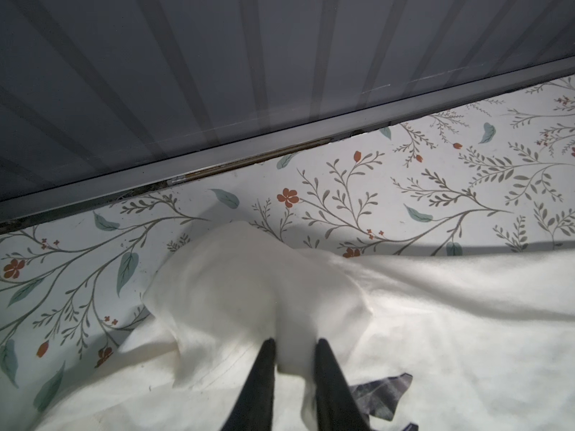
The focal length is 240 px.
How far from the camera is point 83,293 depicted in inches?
7.97

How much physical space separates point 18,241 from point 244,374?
22.7 centimetres

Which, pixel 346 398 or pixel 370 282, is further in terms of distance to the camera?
pixel 370 282

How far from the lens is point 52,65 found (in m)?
0.16

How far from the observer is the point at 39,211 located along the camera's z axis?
0.788ft

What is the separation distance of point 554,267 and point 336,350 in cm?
20.7

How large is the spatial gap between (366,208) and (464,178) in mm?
103

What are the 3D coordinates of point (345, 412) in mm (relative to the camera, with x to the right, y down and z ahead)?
(15, 47, 62)

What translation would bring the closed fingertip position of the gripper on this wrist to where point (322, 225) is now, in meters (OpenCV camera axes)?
(0.030, -0.043, 0.124)

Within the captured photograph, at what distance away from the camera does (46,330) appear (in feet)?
0.64

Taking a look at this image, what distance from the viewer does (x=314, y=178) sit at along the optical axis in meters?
0.23

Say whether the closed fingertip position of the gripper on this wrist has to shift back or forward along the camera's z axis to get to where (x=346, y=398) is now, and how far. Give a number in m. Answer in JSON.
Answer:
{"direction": "back", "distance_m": 0.028}

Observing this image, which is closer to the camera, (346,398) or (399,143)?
(346,398)

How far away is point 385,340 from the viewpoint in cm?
19.0

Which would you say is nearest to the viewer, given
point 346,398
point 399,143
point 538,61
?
point 346,398

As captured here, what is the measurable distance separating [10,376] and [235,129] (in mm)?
257

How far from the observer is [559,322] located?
192 mm

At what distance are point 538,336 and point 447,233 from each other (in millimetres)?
99

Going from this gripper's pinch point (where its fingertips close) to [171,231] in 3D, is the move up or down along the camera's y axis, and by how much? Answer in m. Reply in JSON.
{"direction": "up", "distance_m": 0.038}

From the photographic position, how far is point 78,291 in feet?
0.67

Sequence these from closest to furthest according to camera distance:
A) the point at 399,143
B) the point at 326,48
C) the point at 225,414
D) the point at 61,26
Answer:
the point at 61,26 < the point at 225,414 < the point at 326,48 < the point at 399,143

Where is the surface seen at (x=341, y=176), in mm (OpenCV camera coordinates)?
(52, -35, 232)

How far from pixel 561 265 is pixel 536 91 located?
0.18 meters

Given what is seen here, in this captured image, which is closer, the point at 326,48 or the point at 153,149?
the point at 326,48

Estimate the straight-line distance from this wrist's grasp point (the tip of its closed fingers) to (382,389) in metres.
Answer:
0.13

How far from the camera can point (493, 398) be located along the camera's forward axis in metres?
0.18

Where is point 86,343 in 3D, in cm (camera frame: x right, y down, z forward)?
(-15.6, 9.3, 19.2)
